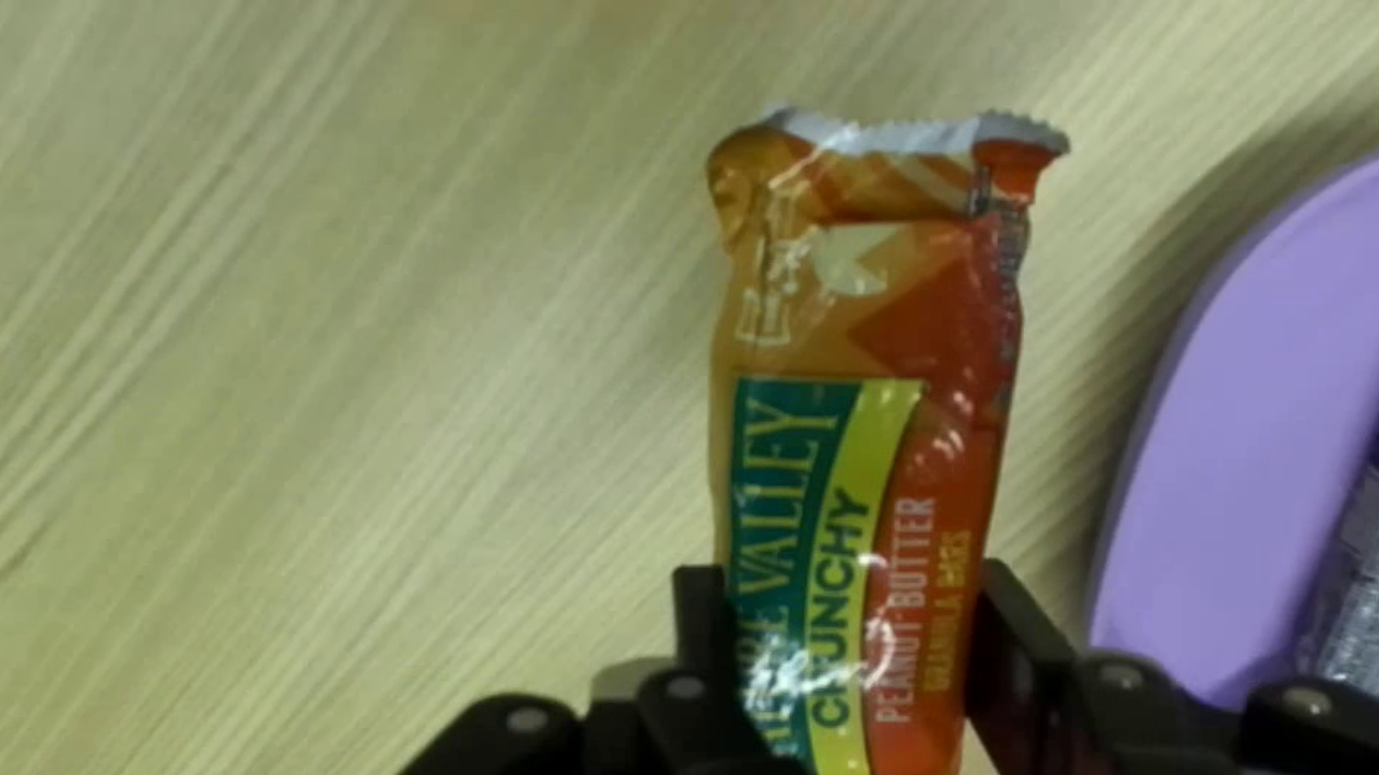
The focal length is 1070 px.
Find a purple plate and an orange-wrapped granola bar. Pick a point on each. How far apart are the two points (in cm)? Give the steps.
Purple plate: pixel (1269, 427), depth ≈ 28.6 cm
Orange-wrapped granola bar: pixel (863, 479), depth ≈ 14.3 cm
Difference across the image ≈ 13.8 cm
Depth difference = 28.6 - 14.3 = 14.3 cm
Total distance = sqrt(difference across the image^2 + depth difference^2) = sqrt(13.8^2 + 14.3^2) = 19.9 cm
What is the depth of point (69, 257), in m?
0.265
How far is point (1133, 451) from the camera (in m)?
0.264
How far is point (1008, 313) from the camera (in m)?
0.140
